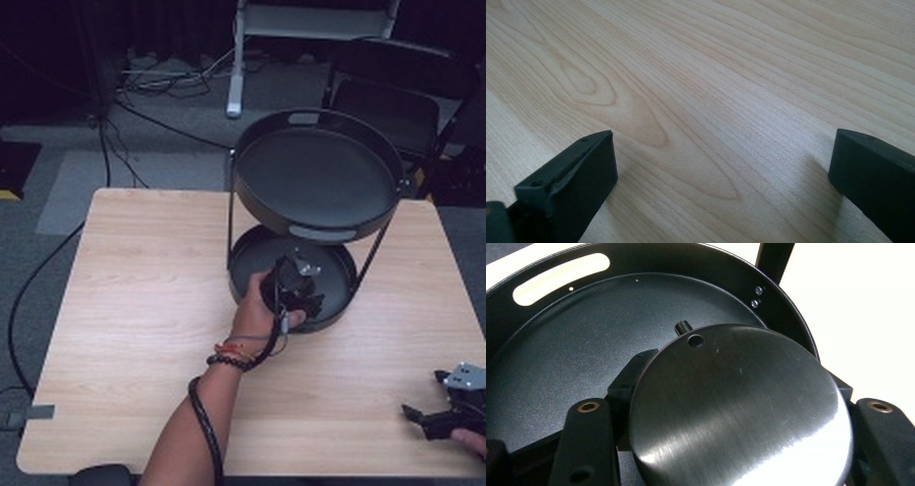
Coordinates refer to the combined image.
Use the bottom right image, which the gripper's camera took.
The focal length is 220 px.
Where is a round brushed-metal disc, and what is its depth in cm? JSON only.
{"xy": [739, 414], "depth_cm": 6.7}
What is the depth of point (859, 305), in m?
0.212
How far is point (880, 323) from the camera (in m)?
0.201
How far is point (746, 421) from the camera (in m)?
0.066
